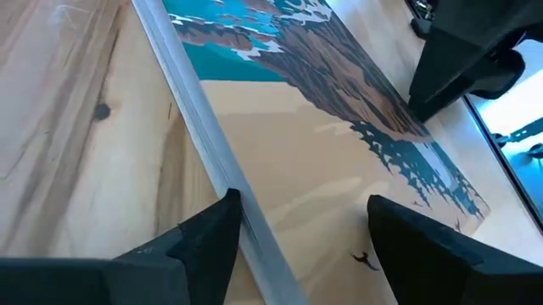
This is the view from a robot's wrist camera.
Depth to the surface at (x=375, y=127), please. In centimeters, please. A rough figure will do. Depth: 16 centimeters.
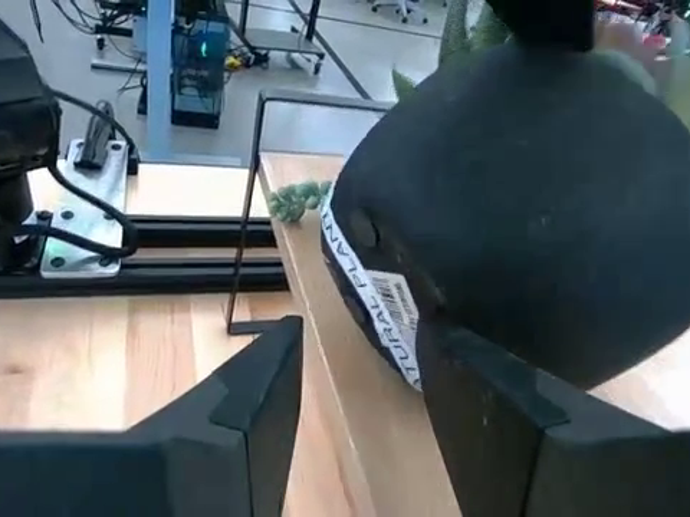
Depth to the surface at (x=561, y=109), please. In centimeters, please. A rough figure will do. Depth: 11 centimeters.
